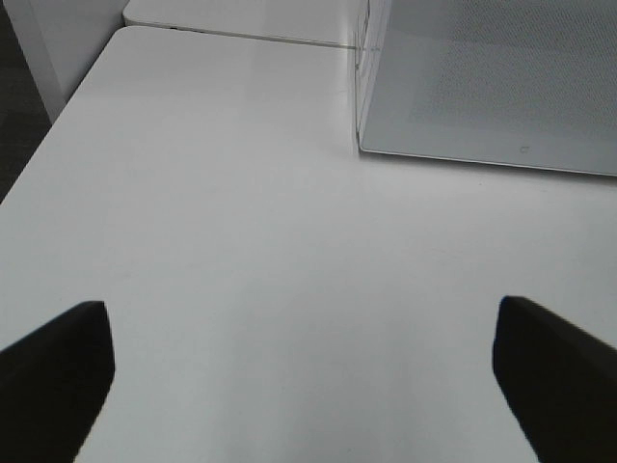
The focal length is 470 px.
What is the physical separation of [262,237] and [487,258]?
8.38 inches

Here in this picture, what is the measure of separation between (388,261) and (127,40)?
488 millimetres

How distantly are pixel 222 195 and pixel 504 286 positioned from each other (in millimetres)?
282

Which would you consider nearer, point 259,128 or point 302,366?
point 302,366

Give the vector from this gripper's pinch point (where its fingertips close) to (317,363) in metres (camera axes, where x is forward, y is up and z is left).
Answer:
(0.251, -0.087, -0.009)

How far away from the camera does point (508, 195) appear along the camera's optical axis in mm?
507

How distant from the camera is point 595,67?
16.86 inches

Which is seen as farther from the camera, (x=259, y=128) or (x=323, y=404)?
(x=259, y=128)

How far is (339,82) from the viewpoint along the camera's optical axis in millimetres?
631

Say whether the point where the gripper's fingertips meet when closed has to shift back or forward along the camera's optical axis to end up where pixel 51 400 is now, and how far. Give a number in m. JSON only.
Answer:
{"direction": "back", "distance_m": 0.027}

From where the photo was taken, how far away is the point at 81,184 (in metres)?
0.48

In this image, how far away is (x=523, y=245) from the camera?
46.3 centimetres

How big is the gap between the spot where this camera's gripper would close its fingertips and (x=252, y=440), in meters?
0.25

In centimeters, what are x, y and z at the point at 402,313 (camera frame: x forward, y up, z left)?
(40.6, -8.8, -8.1)

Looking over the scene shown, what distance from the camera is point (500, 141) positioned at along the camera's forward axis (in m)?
0.50

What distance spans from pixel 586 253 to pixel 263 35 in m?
0.51

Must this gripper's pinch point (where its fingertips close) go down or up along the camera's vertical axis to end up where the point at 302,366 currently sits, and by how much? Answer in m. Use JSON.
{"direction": "down", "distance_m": 0.089}

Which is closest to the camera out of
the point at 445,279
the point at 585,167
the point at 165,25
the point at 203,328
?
the point at 203,328

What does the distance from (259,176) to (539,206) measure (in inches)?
11.58

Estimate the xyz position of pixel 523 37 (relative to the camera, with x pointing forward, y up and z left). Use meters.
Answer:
(0.412, 0.149, -0.186)

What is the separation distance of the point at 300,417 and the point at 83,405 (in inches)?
10.40

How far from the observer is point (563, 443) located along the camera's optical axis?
0.312ft

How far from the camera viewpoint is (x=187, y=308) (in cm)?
39.7

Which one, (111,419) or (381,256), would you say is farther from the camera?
(381,256)

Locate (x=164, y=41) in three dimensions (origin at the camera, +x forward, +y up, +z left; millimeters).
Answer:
(672, 236, 200)

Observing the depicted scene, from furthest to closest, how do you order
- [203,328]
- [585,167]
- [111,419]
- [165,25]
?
[165,25], [585,167], [203,328], [111,419]

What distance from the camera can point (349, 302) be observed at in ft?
1.35
